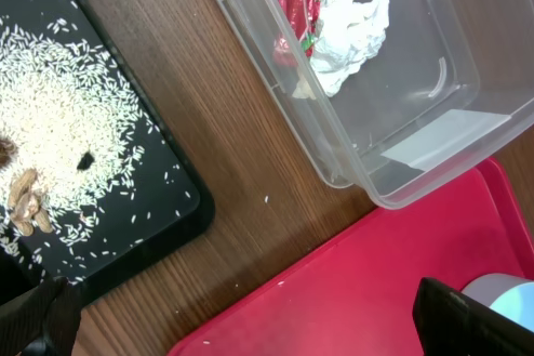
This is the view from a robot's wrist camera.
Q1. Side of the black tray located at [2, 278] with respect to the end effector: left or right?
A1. Confirmed: left.

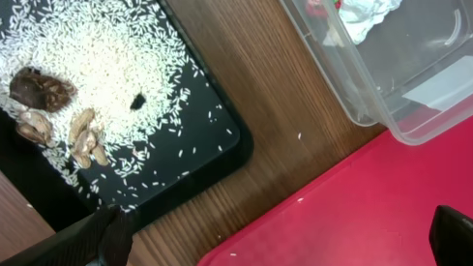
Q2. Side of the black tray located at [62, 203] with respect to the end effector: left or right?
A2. Confirmed: left.

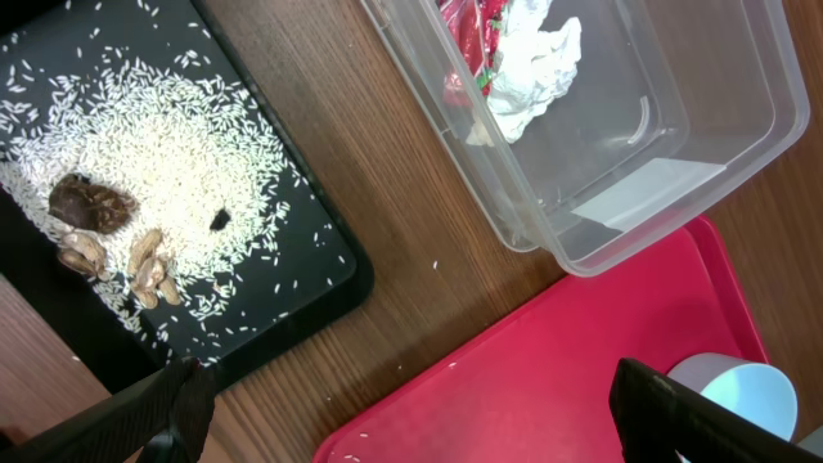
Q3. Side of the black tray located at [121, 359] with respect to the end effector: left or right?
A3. Confirmed: left.

